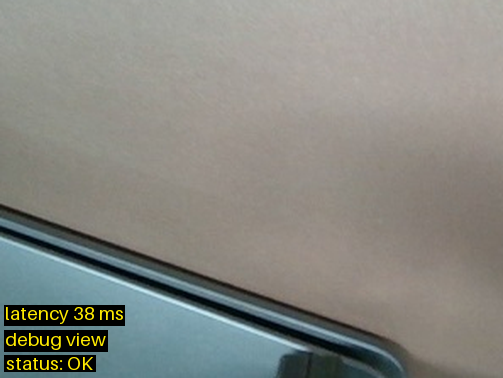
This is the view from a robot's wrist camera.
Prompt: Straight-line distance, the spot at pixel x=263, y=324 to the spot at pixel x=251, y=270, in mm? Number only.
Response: 15

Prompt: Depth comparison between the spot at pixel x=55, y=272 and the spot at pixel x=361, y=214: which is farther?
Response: spot at pixel x=55, y=272

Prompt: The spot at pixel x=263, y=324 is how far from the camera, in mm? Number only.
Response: 179

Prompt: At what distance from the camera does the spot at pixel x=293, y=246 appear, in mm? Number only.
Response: 177

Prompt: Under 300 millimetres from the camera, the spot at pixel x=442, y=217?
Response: yes

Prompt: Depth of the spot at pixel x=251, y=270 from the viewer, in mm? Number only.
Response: 183

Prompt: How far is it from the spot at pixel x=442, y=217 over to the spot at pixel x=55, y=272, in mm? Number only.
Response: 109

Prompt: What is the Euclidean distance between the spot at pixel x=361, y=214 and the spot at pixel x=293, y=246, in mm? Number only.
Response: 21

